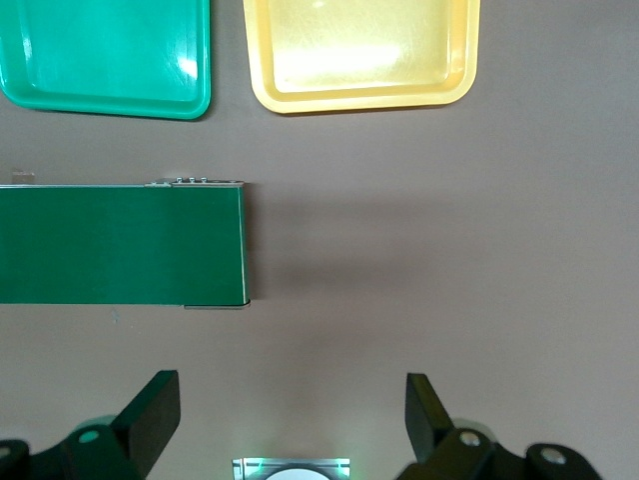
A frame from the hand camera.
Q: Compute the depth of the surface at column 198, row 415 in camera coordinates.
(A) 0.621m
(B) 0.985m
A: (A) 0.621m
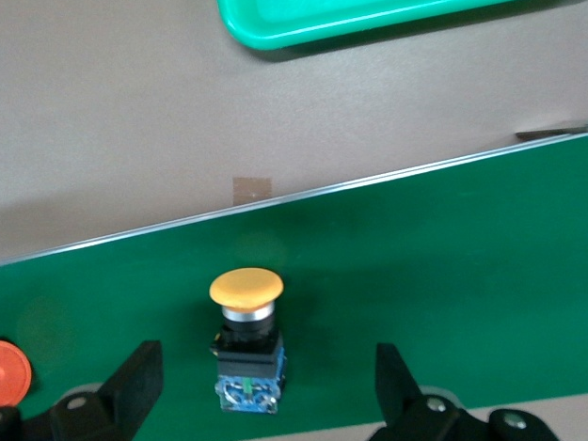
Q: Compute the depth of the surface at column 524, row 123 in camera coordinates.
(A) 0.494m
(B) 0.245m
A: (B) 0.245m
